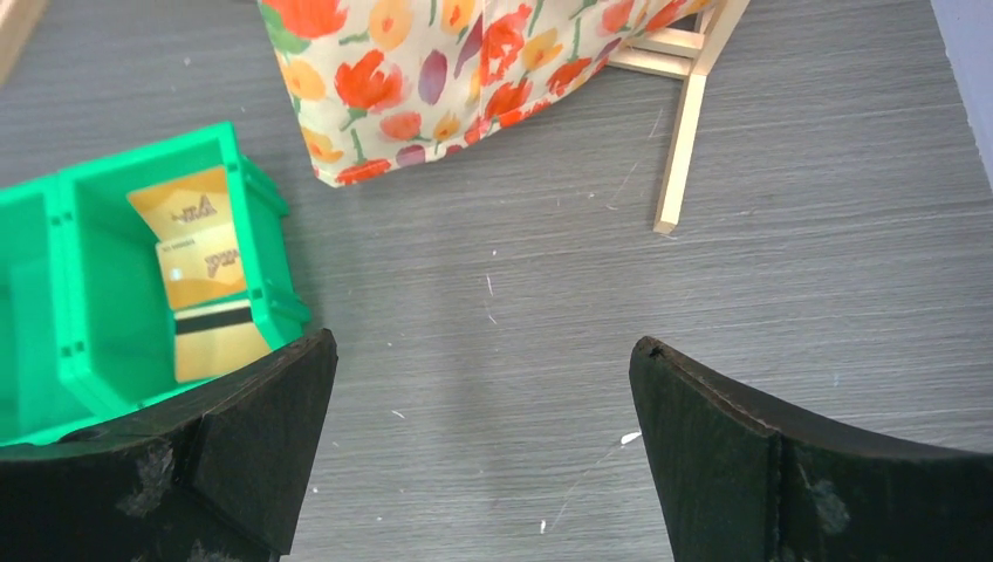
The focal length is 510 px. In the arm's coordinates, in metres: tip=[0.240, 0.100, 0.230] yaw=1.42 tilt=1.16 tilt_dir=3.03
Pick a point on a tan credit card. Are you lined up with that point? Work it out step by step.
Tan credit card: at (184, 205)
Spot straight below the gripper: (513, 398)
Offset right in the picture ≈ -0.242 m
Offset up in the picture ≈ 0.138 m
Picture right, in the arm's axes = (cos(yaw), sin(yaw)) = (cos(1.42), sin(1.42)) = (0.150, 0.989)
Picture up, in the arm's axes = (-sin(yaw), cos(yaw)) = (-0.989, 0.150)
Move = offset right × picture right + offset up × picture up = -0.242 × (0.150, 0.989) + 0.138 × (-0.989, 0.150) = (-0.173, -0.219) m
Target = tip + move = (0.240, 0.100) + (-0.173, -0.219) = (0.067, -0.119) m
Distance to move = √((-0.173)² + (-0.219)²) = 0.279 m
Lined up (within 0.02 m)? 0.279 ≥ 0.02, so no
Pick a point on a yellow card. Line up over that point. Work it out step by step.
Yellow card: at (218, 338)
Spot straight below the gripper: (513, 398)
Offset right in the picture ≈ -0.220 m
Offset up in the picture ≈ 0.043 m
Picture right, in the arm's axes = (cos(yaw), sin(yaw)) = (cos(1.42), sin(1.42)) = (0.150, 0.989)
Picture up, in the arm's axes = (-sin(yaw), cos(yaw)) = (-0.989, 0.150)
Move = offset right × picture right + offset up × picture up = -0.220 × (0.150, 0.989) + 0.043 × (-0.989, 0.150) = (-0.076, -0.211) m
Target = tip + move = (0.240, 0.100) + (-0.076, -0.211) = (0.164, -0.111) m
Distance to move = √((-0.076)² + (-0.211)²) = 0.224 m
Lined up already (within 0.02 m)? 0.224 ≥ 0.02, so no
